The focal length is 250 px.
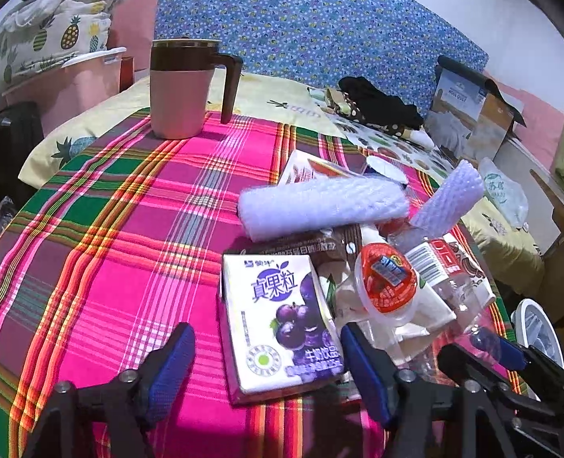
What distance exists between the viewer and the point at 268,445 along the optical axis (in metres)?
0.085

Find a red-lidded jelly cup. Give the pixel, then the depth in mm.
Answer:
(386, 284), 112 mm

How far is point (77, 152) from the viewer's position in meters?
0.384

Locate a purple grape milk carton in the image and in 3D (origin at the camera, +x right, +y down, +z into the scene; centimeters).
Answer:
(280,320), at (-0.1, 4.0, 10.3)

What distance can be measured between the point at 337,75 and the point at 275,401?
4.668 ft

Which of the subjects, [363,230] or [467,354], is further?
[363,230]

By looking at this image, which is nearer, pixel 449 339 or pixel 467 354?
pixel 467 354

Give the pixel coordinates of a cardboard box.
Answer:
(468, 108)

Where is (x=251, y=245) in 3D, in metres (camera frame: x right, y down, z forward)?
(-0.021, 0.011, 0.168)

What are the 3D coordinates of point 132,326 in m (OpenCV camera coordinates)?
(-0.084, 0.052, 0.111)

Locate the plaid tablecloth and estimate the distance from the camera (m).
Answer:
(111,260), 0.137 m

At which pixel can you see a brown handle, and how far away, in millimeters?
(231, 86), 252 millimeters

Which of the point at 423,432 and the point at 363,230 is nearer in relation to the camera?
the point at 423,432

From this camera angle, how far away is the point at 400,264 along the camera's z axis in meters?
0.118

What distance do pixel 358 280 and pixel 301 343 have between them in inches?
1.56

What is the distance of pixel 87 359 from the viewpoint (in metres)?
0.087

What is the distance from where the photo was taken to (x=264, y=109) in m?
0.712

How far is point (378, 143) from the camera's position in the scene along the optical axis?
0.769 meters

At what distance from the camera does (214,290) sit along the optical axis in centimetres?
14.4

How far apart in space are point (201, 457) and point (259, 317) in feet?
0.252

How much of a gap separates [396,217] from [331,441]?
145mm

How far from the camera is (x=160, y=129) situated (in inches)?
10.65

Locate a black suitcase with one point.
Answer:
[7, 136]
